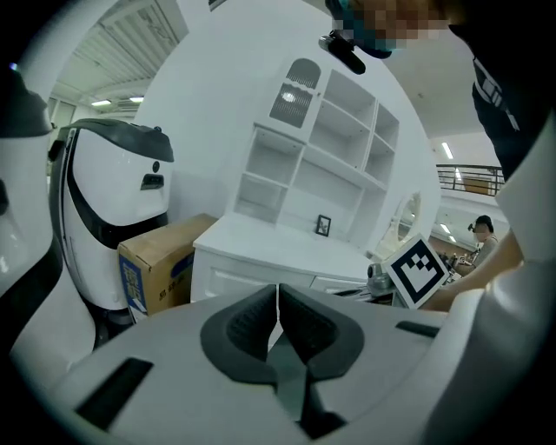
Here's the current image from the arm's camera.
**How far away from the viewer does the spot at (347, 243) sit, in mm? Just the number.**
1119

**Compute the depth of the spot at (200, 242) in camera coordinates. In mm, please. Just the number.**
355

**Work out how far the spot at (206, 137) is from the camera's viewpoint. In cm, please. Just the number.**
84.5

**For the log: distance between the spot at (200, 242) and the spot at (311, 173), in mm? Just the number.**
937

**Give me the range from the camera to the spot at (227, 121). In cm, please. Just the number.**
83.6

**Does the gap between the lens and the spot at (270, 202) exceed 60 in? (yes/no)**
no

